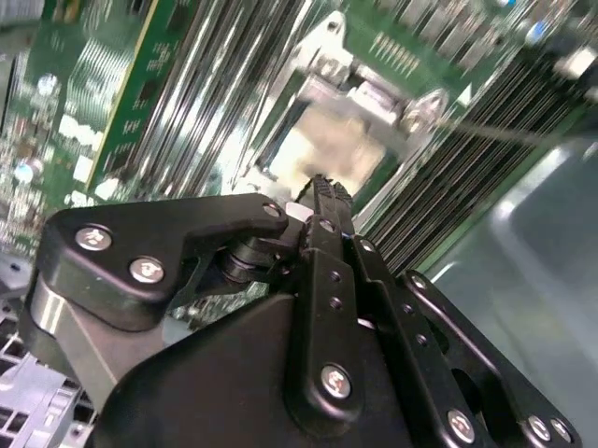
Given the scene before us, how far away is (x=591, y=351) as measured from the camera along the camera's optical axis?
127 millimetres

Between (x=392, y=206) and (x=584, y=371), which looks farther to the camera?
(x=392, y=206)

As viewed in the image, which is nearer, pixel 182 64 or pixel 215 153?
pixel 182 64

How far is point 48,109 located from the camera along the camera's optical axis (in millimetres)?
165

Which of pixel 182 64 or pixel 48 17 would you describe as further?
pixel 182 64

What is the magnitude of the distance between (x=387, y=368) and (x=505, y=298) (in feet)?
0.369

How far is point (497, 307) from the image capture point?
0.548ft

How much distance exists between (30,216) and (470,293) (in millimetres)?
230

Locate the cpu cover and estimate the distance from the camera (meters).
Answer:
[322, 70], 0.154 meters

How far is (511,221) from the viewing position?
185 millimetres

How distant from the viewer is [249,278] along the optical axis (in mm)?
108

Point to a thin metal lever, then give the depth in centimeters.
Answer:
(501, 133), 17.1 centimeters

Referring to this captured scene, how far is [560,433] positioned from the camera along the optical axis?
8.1cm

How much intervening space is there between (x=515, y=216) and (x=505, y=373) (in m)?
0.115

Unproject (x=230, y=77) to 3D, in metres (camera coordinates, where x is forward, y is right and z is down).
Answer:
(0.156, -0.028, -0.062)

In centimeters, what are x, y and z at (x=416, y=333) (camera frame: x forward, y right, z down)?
(8.6, 2.8, 2.6)

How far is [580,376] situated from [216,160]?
16.7cm

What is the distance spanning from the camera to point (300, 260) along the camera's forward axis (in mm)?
102

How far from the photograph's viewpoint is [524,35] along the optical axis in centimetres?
14.8
